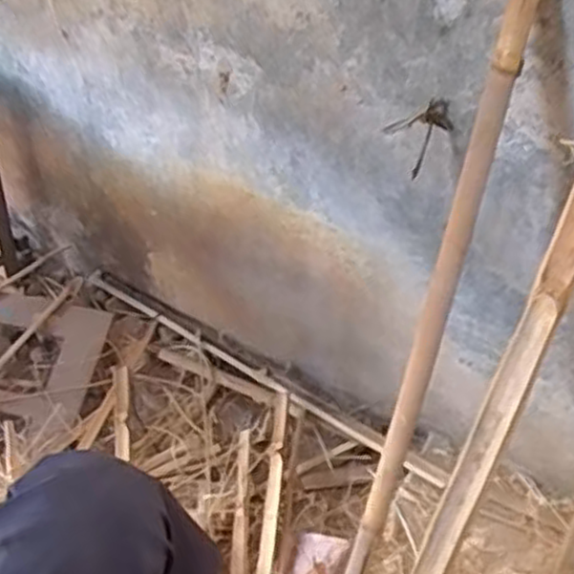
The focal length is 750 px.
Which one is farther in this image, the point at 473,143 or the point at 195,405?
the point at 195,405

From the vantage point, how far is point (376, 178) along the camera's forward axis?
905 mm

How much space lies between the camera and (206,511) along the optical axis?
1.063 m

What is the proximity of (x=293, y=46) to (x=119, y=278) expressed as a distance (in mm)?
645

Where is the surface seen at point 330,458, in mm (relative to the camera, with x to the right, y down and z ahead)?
(64, 251, 1146)

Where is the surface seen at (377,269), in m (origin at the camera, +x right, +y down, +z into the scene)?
(0.121, -0.024, 1.010)

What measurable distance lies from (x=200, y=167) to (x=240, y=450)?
1.381 feet

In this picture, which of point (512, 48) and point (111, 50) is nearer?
point (512, 48)

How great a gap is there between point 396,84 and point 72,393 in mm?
734

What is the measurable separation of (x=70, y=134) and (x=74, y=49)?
0.163m

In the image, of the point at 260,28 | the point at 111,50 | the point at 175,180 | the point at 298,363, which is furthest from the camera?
the point at 298,363

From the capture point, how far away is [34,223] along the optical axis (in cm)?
141.0

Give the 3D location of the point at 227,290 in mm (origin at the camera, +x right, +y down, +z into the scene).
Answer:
(-97, 5, 1230)

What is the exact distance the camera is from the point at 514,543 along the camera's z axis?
1.042 metres

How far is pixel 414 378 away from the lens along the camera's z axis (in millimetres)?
843

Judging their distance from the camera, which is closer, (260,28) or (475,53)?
(475,53)

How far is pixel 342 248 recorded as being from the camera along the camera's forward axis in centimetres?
101.8

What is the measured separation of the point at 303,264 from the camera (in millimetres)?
1073

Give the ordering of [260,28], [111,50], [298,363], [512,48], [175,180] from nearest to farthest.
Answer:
[512,48] → [260,28] → [111,50] → [175,180] → [298,363]

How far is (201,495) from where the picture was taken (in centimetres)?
108.4

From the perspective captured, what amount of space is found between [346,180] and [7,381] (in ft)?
2.230

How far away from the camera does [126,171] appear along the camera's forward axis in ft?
3.838

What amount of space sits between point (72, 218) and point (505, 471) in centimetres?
81.7
